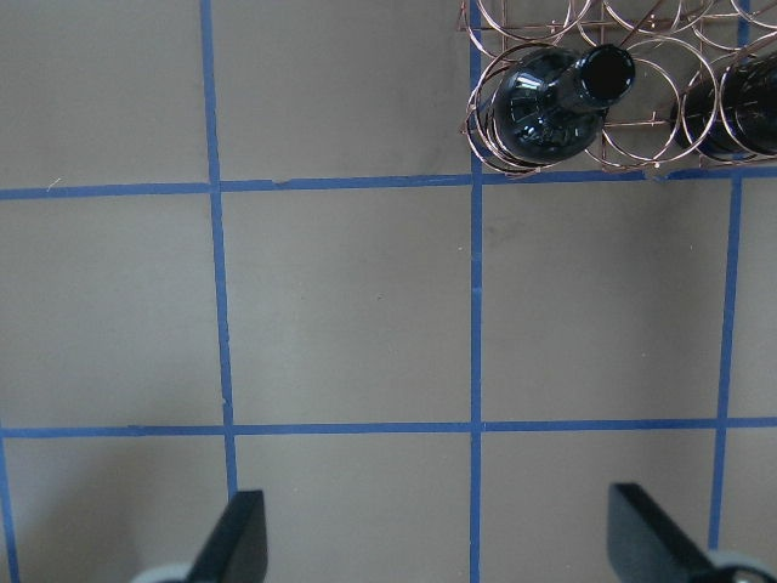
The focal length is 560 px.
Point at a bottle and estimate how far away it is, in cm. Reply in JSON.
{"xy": [551, 100], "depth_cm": 32.1}
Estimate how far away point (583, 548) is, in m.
0.567
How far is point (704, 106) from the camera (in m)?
0.425
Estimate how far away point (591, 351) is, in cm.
53.9
